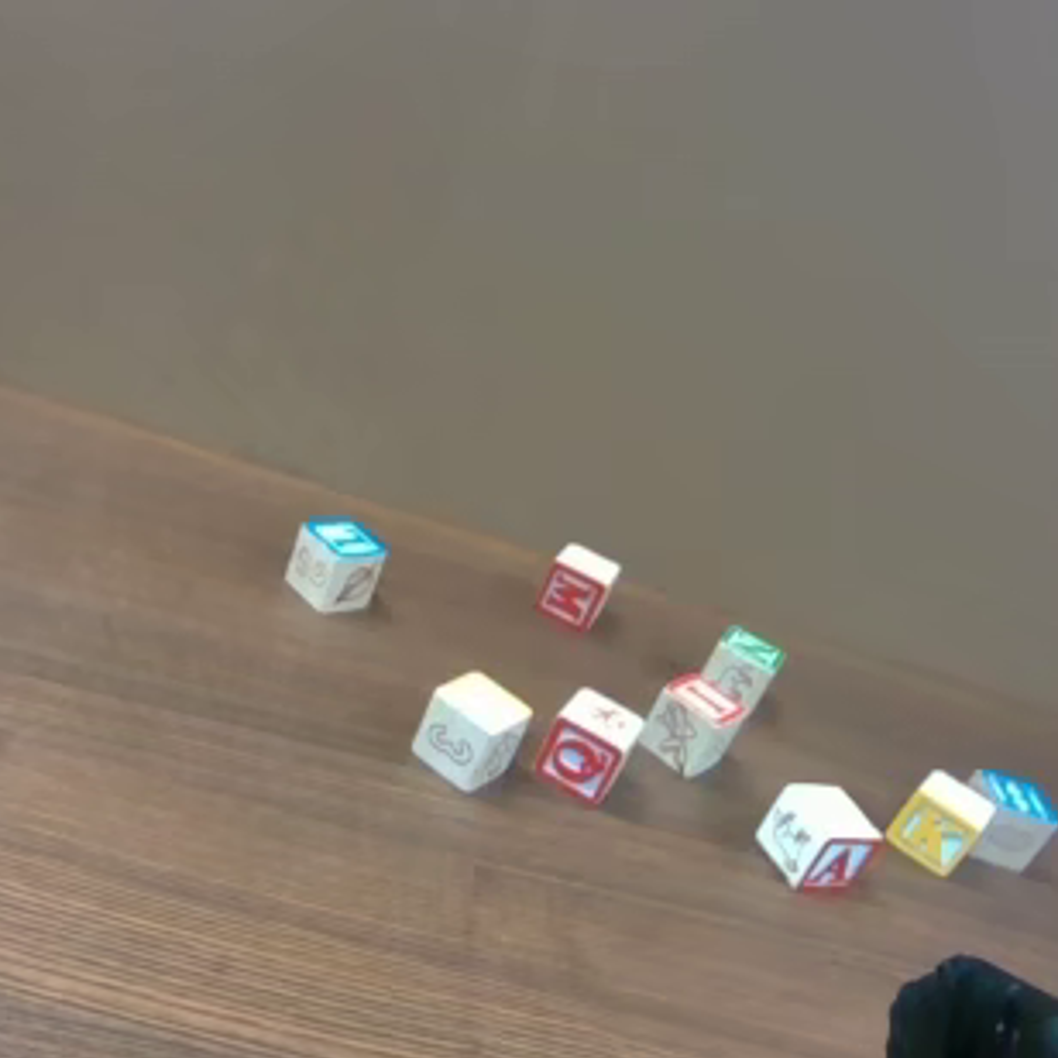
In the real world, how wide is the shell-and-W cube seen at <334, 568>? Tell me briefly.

The shell-and-W cube seen at <334, 568> measures 1.6 inches across.

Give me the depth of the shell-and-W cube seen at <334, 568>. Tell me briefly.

The distance from the camera to the shell-and-W cube seen at <334, 568> is 19.5 inches.

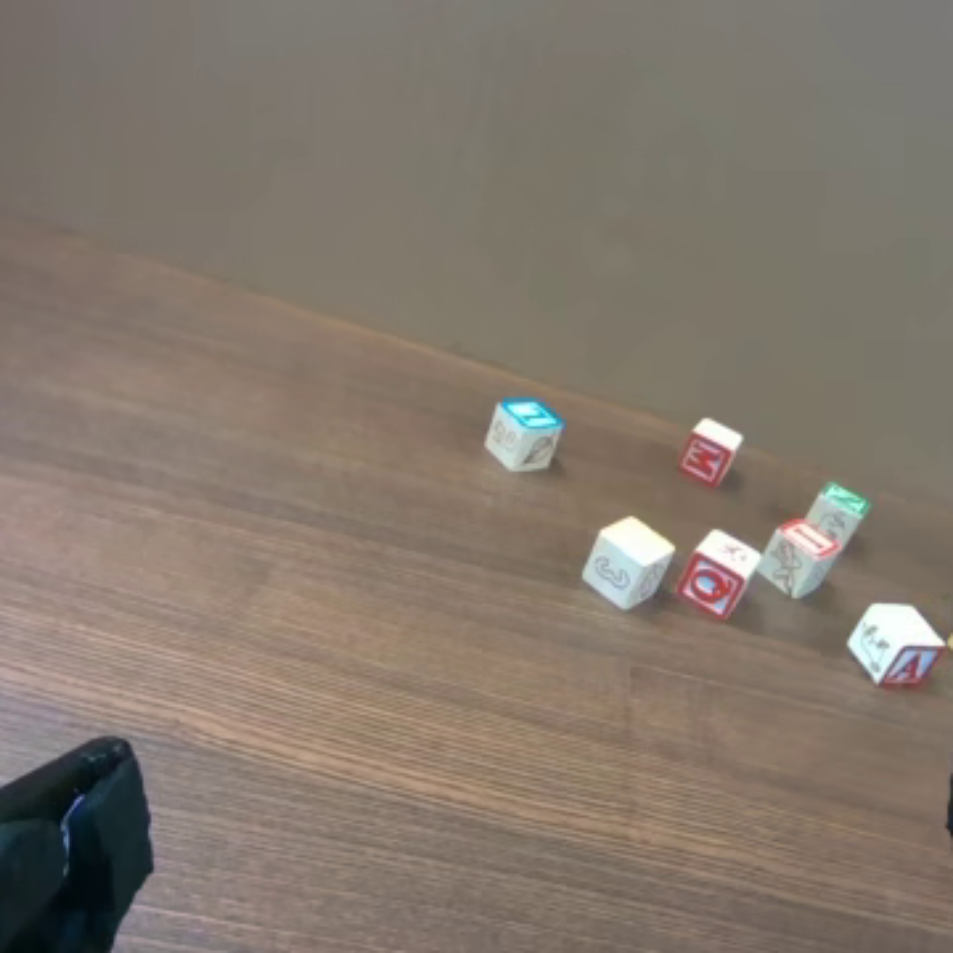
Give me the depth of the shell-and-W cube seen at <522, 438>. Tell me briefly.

The distance from the camera to the shell-and-W cube seen at <522, 438> is 19.6 inches.

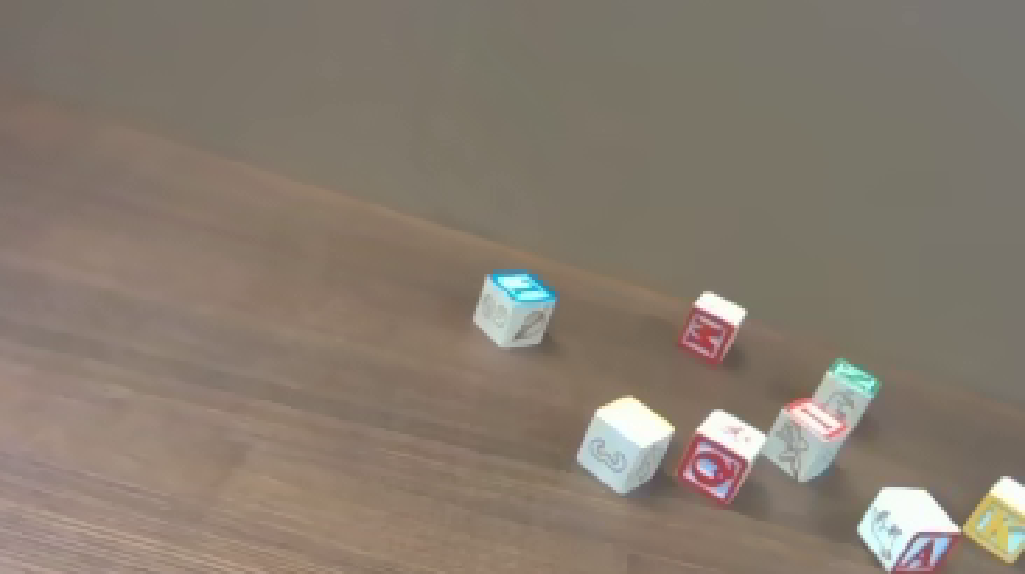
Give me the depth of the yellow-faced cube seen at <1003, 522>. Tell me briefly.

The distance from the camera to the yellow-faced cube seen at <1003, 522> is 18.8 inches.

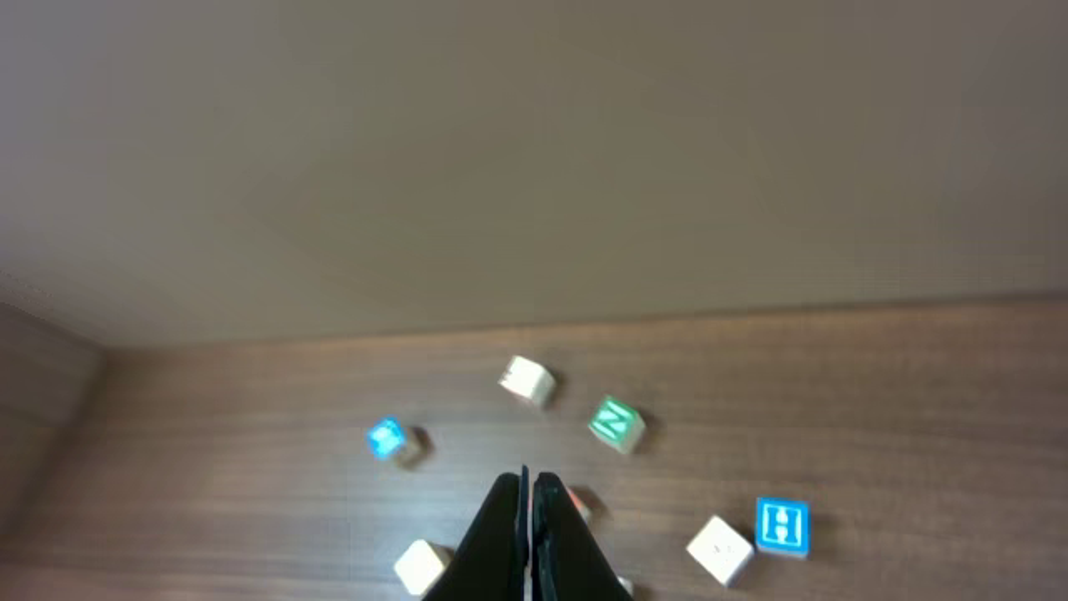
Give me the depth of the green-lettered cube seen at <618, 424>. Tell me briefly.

The distance from the camera to the green-lettered cube seen at <618, 424> is 16.5 inches.

